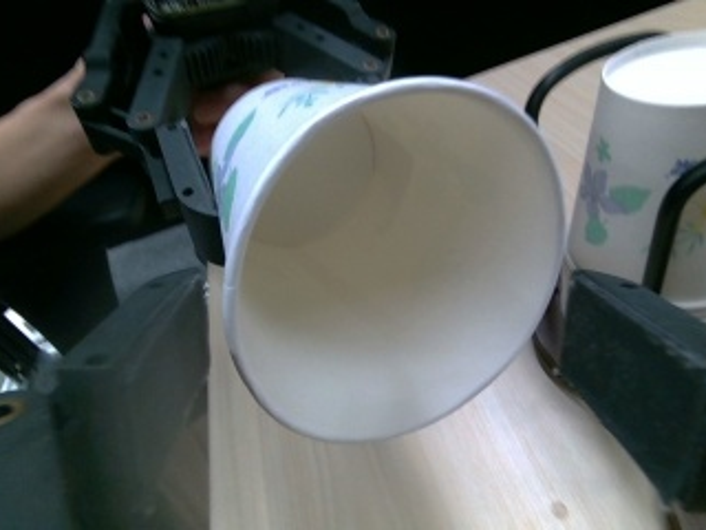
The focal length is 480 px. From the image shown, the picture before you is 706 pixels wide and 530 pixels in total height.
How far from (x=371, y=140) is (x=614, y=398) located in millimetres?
92

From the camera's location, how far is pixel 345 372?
114 millimetres

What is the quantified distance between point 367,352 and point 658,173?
11.5cm

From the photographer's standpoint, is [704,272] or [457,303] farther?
[704,272]

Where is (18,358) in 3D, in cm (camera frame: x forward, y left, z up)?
(128.9, 92.0, -25.8)

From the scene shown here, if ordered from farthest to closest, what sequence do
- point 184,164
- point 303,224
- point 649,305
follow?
point 303,224 > point 184,164 > point 649,305

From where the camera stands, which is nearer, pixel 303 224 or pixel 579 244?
pixel 303 224

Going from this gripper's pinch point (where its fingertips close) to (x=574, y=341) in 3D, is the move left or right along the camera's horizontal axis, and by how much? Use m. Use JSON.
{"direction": "right", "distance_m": 0.038}

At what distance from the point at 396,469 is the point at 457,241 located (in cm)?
14.3

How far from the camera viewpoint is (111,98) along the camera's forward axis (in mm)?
150

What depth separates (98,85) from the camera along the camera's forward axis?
0.491ft

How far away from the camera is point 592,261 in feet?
0.644

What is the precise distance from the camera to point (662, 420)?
2.84 inches

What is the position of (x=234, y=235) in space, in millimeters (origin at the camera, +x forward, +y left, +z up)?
(71, 18, 4)

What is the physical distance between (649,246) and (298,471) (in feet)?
0.591

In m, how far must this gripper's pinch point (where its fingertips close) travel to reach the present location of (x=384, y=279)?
0.024

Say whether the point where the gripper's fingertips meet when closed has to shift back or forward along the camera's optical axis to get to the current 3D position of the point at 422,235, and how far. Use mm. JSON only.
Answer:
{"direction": "forward", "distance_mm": 19}

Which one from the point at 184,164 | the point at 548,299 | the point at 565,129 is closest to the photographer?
the point at 548,299

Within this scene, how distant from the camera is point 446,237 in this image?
12.5cm

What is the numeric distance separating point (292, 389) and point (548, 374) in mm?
180

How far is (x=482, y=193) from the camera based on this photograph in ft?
0.357

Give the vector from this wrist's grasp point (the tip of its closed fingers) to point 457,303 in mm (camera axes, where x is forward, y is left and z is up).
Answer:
(7, -20, -3)

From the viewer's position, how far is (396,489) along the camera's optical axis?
0.216 metres

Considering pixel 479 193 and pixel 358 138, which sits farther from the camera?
pixel 358 138

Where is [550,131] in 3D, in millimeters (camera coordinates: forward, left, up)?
(396, -162, 110)

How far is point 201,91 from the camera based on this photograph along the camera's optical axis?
0.185 m

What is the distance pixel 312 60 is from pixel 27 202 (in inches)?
10.75
